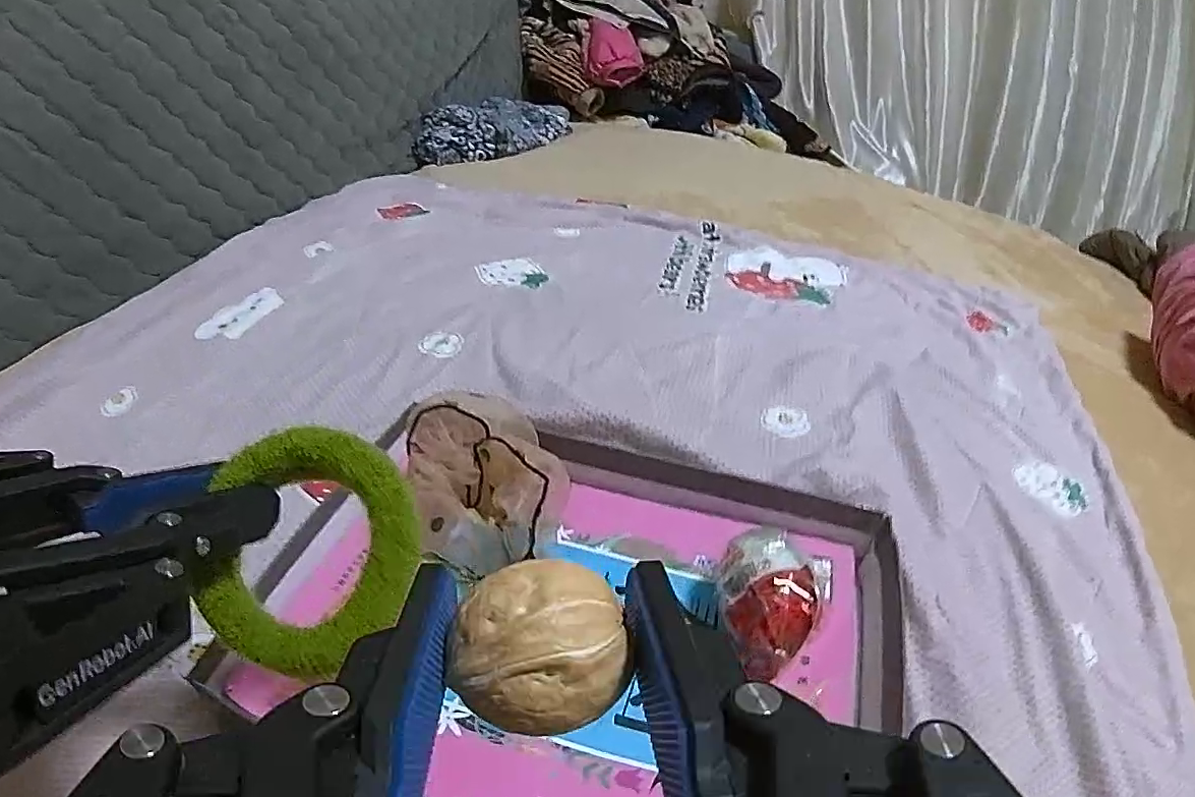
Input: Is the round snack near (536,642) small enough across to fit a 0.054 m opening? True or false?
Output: True
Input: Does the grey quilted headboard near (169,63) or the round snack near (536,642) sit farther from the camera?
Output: The grey quilted headboard
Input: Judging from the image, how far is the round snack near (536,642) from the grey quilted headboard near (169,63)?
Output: 851 mm
